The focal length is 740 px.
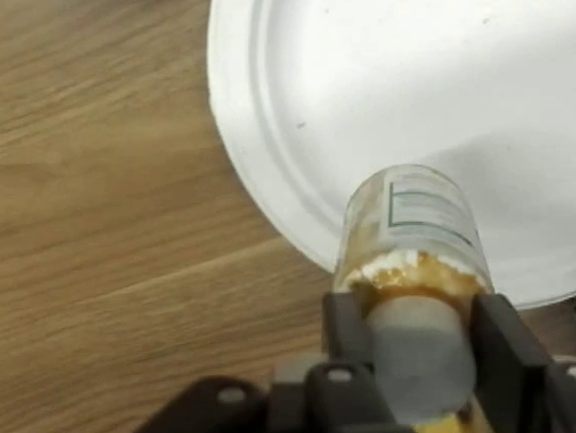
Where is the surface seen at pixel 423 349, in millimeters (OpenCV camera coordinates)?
(29, 29, 159)

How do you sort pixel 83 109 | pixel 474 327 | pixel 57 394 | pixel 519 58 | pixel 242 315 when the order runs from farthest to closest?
pixel 57 394
pixel 242 315
pixel 83 109
pixel 519 58
pixel 474 327

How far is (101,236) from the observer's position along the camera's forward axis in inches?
13.62

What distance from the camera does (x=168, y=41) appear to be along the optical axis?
0.31 meters

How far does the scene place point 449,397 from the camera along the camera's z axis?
16.0 centimetres

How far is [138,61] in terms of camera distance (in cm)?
31.2

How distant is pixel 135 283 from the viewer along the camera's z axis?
0.35 metres

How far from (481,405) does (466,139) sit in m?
0.17

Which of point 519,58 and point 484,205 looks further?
point 484,205

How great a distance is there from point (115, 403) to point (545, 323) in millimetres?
219

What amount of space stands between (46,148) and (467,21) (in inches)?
7.37

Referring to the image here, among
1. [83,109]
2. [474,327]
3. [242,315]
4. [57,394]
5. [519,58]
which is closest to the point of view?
[474,327]

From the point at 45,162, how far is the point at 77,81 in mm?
42

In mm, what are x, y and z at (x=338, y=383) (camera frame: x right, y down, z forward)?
(8, 28, 124)

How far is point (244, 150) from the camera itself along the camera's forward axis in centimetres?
30.6

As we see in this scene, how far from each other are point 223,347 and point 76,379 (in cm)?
8.1

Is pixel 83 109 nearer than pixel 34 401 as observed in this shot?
Yes

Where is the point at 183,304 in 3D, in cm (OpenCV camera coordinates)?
(-5.1, 4.3, 35.8)

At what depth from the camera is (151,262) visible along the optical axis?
1.147ft

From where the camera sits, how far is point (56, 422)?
0.39 m

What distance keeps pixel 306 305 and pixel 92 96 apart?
5.35 inches

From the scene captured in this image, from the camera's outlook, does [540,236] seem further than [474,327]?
Yes

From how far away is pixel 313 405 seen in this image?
4.64 inches
